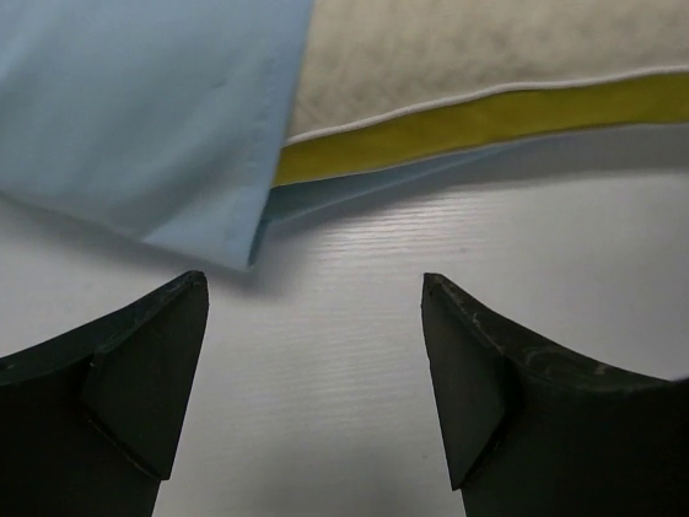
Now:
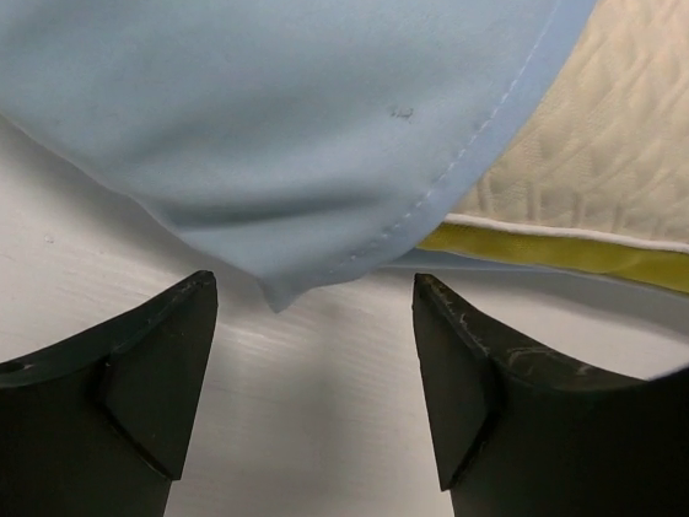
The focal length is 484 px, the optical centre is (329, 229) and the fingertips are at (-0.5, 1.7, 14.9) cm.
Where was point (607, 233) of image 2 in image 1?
[431, 101]
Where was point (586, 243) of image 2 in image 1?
[421, 116]
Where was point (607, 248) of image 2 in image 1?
[442, 113]
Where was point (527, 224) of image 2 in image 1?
[361, 119]
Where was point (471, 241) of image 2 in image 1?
[340, 153]
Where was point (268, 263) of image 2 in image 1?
[200, 240]
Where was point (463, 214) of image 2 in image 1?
[306, 131]
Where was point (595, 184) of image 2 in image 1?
[384, 69]
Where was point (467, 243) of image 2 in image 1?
[342, 157]
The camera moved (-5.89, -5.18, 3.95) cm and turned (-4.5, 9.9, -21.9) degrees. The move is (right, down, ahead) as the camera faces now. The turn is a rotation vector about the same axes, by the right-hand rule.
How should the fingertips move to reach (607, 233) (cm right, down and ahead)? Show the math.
Same point in image 1: (431, 101)
Lens distortion: small
Corrected for the turn = (431, 101) rotated by (4.5, -9.9, 21.9) degrees = (396, 96)
Shift in x = 396 - 607 = -211 px
Pixels from centre = 396 - 329 = 67 px
Depth = (focal length * move right - pixels from centre * move ahead) / shift = (484 * (-5.89) - 67 * 3.95) / (-211) = (-2850.76 - 264.65) / (-211) = -3115.41 / (-211) = 14.8 cm
Right of the camera = (x - centre x) * depth / focal length = (607 - 329) * 14.8 / 484 = 8.5 cm
Down from the camera = (y - centre y) * depth / focal length = (233 - 229) * 14.8 / 484 = 0.1 cm
Offset = (right, down, depth) - fingertips = (8.5, 0.1, 14.8) - (-0.5, 1.7, 14.9) = (9.0, -1.6, -0.1) cm
Between the fingers? no
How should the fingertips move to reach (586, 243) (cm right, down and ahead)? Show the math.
Same point in image 1: (421, 116)
Lens distortion: small
Corrected for the turn = (421, 116) rotated by (4.5, -9.9, 21.9) degrees = (381, 106)
Shift in x = 381 - 586 = -205 px
Pixels from centre = 381 - 329 = 52 px
Depth = (focal length * move right - pixels from centre * move ahead) / shift = (484 * (-5.89) - 52 * 3.95) / (-205) = (-2850.76 - 205.4) / (-205) = -3056.16 / (-205) = 14.9 cm
Right of the camera = (x - centre x) * depth / focal length = (586 - 329) * 14.9 / 484 = 7.9 cm
Down from the camera = (y - centre y) * depth / focal length = (243 - 229) * 14.9 / 484 = 0.4 cm
Offset = (right, down, depth) - fingertips = (7.9, 0.4, 14.9) - (-0.5, 1.7, 14.9) = (8.4, -1.3, 0.0) cm
Between the fingers? no
